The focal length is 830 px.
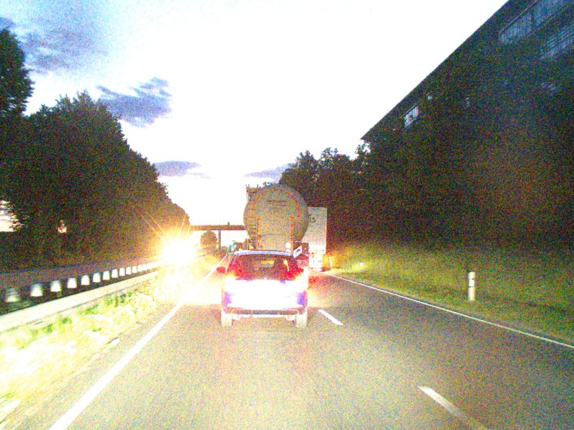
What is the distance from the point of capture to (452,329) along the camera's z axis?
54.0 feet

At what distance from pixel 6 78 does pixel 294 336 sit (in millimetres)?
36288

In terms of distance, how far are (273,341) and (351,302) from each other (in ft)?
35.8

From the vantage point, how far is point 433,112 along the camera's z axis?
52.4 meters

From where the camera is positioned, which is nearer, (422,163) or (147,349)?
(147,349)

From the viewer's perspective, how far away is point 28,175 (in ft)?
214

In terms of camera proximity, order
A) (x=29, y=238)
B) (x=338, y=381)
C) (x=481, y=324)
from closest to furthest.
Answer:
(x=338, y=381), (x=481, y=324), (x=29, y=238)

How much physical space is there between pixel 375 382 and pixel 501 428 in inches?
98.9

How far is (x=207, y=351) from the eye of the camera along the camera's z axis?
40.1 ft

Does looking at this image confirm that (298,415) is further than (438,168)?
No

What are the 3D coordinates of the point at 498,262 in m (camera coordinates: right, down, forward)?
(7.54, 1.61, 29.99)

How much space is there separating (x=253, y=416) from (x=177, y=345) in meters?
5.56

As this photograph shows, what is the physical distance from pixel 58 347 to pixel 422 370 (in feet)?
14.9

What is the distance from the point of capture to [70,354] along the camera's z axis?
10.0 meters

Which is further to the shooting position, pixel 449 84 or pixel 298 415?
pixel 449 84

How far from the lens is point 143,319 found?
16933 mm

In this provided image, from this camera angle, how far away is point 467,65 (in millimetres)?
51067

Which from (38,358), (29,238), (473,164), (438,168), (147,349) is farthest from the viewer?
(29,238)

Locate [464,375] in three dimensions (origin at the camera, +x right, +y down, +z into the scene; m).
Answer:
(2.21, 1.91, 10.39)

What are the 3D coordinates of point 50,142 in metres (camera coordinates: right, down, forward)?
(-21.09, -6.13, 73.76)

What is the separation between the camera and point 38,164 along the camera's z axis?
64886mm

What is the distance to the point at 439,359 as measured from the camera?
11787 mm

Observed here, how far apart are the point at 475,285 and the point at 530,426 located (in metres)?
22.3
